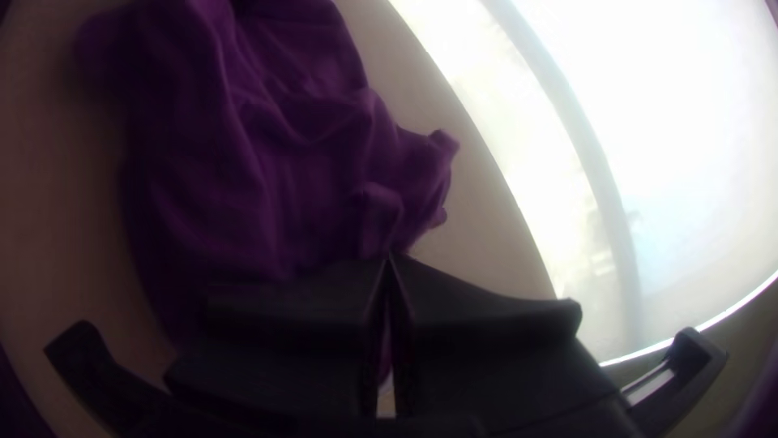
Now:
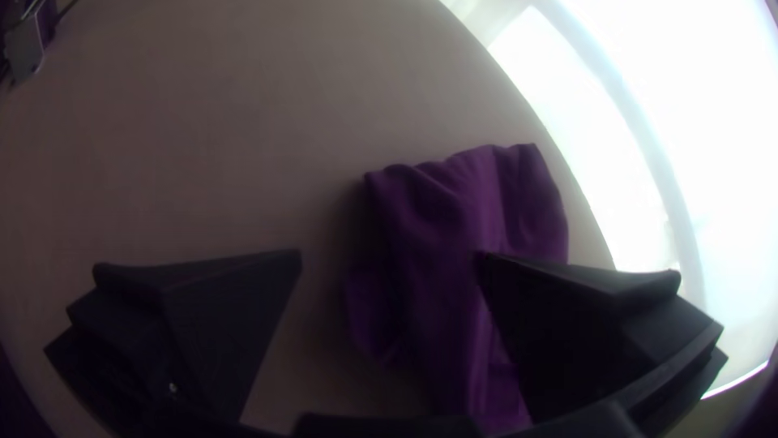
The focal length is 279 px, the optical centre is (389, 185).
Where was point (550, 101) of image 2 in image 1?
[425, 11]
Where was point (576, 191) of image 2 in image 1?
[433, 66]
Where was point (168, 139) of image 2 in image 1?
out of view
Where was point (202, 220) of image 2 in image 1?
out of view
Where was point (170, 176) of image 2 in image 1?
out of view
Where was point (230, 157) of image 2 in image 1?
out of view
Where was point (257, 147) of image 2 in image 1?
out of view
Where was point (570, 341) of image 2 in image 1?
on the gripper
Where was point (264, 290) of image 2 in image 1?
on the gripper
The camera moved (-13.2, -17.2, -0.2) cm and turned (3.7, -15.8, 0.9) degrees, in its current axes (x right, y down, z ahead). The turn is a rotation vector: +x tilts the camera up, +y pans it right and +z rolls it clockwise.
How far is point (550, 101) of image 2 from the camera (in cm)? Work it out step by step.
In image 1: (425, 11)
Lens distortion: too large to triangulate
Depth by eye ≈ 50.9 cm
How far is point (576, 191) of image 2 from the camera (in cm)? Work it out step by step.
In image 1: (433, 66)
Lens distortion: too large to triangulate
Depth by eye ≈ 38.2 cm
